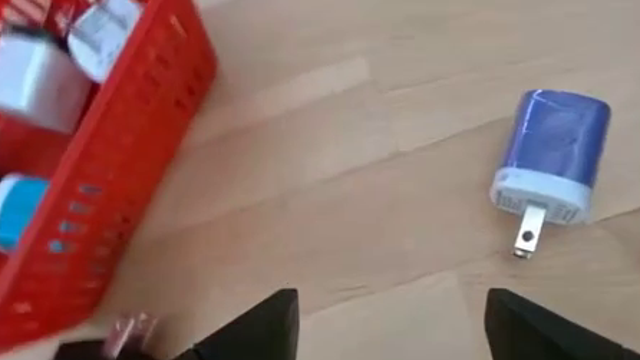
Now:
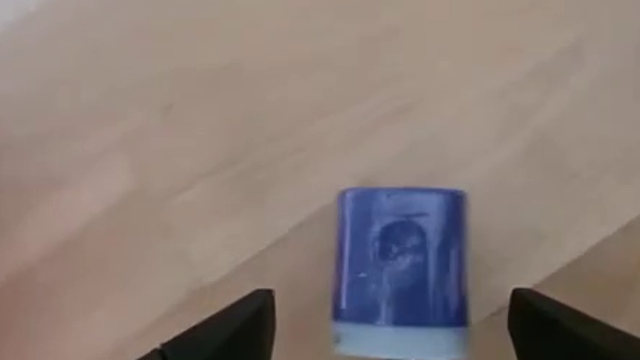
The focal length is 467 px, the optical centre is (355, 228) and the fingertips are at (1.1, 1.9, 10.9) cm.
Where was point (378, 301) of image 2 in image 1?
[537, 158]
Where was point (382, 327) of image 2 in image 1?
[537, 172]
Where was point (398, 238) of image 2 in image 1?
[561, 122]
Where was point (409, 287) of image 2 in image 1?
[561, 154]
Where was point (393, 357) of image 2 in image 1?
[539, 193]
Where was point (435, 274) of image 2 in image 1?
[580, 149]
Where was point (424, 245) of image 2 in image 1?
[578, 130]
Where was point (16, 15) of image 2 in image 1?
out of view
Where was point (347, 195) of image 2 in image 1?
[534, 93]
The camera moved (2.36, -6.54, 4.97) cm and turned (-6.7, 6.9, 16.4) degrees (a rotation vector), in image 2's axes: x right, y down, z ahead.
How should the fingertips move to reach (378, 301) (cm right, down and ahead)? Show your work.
Same point in image 1: (537, 158)
Lens distortion: small
With the camera's turn undone = (537, 158) rotated by (6.7, -6.9, -16.4) degrees = (446, 64)
Shift in y = 64 − 301 = -237 px
Pixels from centre = 64 − 228 = -164 px
Depth = (focal length × move down − pixels from centre × move ahead) / shift = (467 × (-6.54) − (-164) × 4.97) / (-237) = (-3054.18 − (-815.08)) / (-237) = -2239.1 / (-237) = 9.4 cm
Right of the camera = (x − centre x) × depth / focal length = (378 − 355) × 9.4 / 467 = 0.5 cm
Down from the camera = (y − centre y) × depth / focal length = (301 − 228) × 9.4 / 467 = 1.5 cm
Offset = (right, down, depth) − fingertips = (0.5, 1.5, 9.4) − (1.1, 1.9, 10.9) = (-0.6, -0.4, -1.5) cm
Is that point where the fingertips would close? yes
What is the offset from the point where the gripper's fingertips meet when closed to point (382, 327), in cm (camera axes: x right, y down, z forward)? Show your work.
Same point in image 1: (537, 172)
Lens distortion: small
With the camera's turn undone = (537, 172) rotated by (6.7, -6.9, -16.4) degrees = (449, 78)
Shift in y = 78 − 327 = -249 px
Pixels from centre = 78 − 228 = -150 px
Depth = (focal length × move down − pixels from centre × move ahead) / shift = (467 × (-6.54) − (-150) × 4.97) / (-249) = (-3054.18 − (-745.5)) / (-249) = -2308.68 / (-249) = 9.3 cm
Right of the camera = (x − centre x) × depth / focal length = (382 − 355) × 9.3 / 467 = 0.5 cm
Down from the camera = (y − centre y) × depth / focal length = (327 − 228) × 9.3 / 467 = 2.0 cm
Offset = (right, down, depth) − fingertips = (0.5, 2.0, 9.3) − (1.1, 1.9, 10.9) = (-0.6, 0.1, -1.6) cm
Is that point where the fingertips would close? yes
